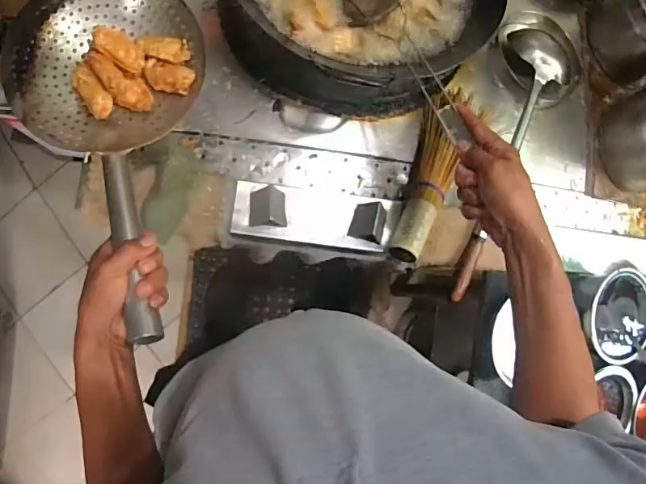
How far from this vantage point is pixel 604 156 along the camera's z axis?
32.92 inches

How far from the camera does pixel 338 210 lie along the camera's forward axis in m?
0.744

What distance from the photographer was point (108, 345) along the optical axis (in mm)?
441

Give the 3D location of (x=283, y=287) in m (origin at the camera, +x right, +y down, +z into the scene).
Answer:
(-0.112, 0.130, 1.427)

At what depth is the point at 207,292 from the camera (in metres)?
1.403

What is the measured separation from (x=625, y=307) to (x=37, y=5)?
3.191ft

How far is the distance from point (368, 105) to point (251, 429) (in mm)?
569

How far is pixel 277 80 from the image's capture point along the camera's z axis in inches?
30.14

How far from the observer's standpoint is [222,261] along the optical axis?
1412 millimetres

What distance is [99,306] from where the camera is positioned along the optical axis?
1.434ft

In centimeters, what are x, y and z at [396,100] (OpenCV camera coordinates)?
(12.2, -22.4, 77.1)

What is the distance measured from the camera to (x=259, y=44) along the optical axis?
75.5cm

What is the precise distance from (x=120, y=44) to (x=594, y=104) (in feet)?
2.796

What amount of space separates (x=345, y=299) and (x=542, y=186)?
2.478ft

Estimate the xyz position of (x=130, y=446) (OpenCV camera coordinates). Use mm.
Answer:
(-178, 203, 427)

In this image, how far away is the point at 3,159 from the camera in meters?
1.298

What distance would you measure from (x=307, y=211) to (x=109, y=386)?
0.401 meters
